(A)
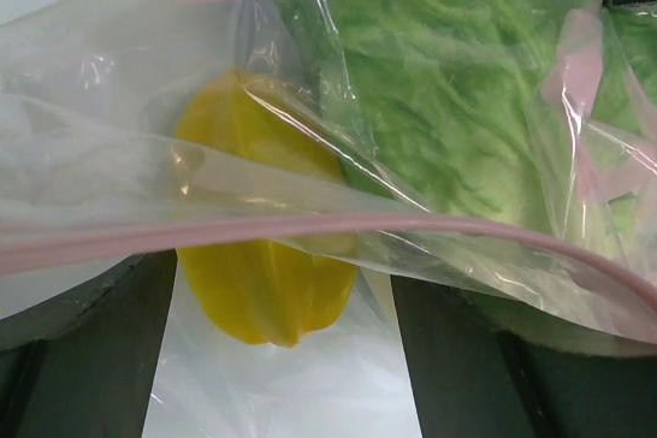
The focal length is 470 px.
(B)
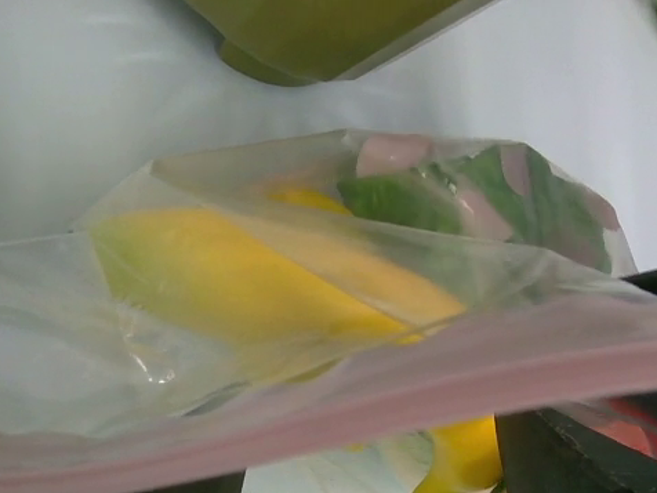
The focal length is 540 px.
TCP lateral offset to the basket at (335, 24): Left by 1.2 cm.
